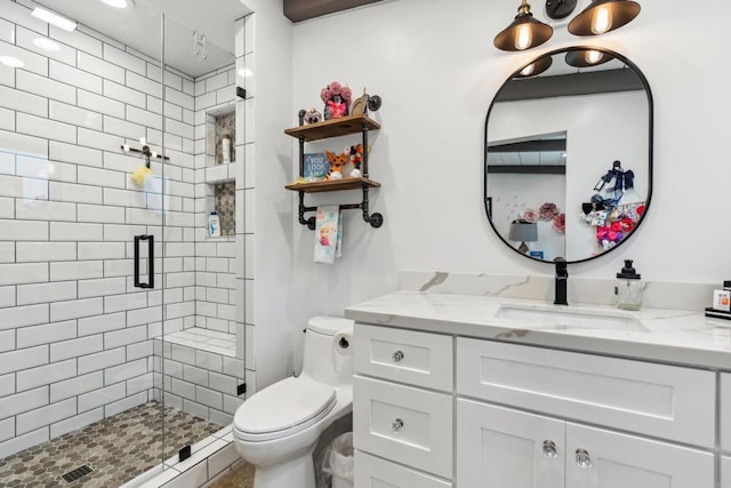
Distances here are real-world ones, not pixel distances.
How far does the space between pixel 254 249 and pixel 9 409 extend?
1.36 metres

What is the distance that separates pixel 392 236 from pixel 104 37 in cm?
200

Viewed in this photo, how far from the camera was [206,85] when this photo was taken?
225cm

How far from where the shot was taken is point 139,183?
6.45ft

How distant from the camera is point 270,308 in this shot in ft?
6.19

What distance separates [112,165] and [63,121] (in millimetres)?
288

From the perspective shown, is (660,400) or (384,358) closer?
(660,400)

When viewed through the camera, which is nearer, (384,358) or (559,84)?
(384,358)

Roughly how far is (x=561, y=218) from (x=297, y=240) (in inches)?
55.7

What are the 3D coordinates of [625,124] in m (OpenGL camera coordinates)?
(1.04, 0.48, -1.32)

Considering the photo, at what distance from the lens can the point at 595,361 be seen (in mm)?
876

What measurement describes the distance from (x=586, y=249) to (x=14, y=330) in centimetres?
268

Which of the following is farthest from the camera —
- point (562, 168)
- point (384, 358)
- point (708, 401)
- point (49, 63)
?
point (49, 63)

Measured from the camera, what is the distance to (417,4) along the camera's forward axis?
171 cm

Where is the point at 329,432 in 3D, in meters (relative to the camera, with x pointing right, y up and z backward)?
(-0.18, -0.95, -1.66)

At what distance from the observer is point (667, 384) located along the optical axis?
31.9 inches

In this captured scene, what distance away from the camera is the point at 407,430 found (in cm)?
112

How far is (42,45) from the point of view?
65.4 inches

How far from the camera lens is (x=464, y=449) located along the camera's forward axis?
1.03 meters

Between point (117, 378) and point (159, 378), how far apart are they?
22 cm

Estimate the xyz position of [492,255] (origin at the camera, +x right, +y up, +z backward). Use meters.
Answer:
(0.60, -0.05, -1.56)

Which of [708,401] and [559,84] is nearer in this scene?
[708,401]

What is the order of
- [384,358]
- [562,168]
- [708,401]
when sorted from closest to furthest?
[708,401], [384,358], [562,168]
